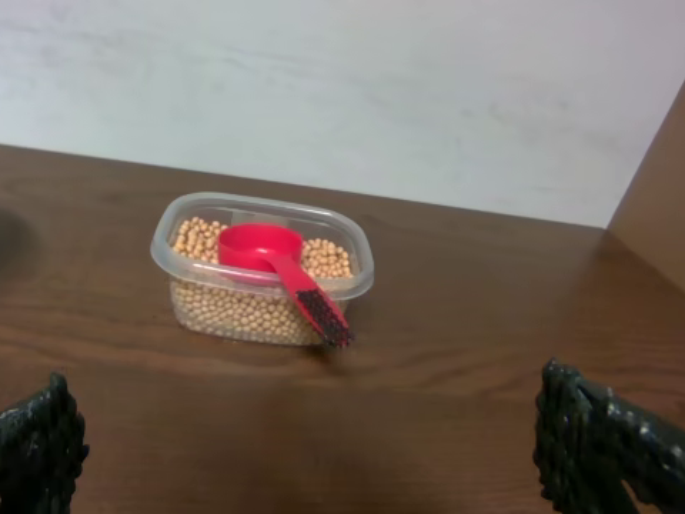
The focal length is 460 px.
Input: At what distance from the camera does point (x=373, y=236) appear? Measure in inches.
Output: roughly 21.5 inches
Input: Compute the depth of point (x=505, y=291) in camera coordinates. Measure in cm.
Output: roughly 50.3 centimeters
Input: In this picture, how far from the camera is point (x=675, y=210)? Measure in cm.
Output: roughly 62.6 centimeters
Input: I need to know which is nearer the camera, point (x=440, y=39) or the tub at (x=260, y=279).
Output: the tub at (x=260, y=279)
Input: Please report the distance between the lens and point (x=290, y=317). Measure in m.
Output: roughly 0.329 meters
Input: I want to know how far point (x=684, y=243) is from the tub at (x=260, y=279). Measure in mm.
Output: roughly 568 millimeters
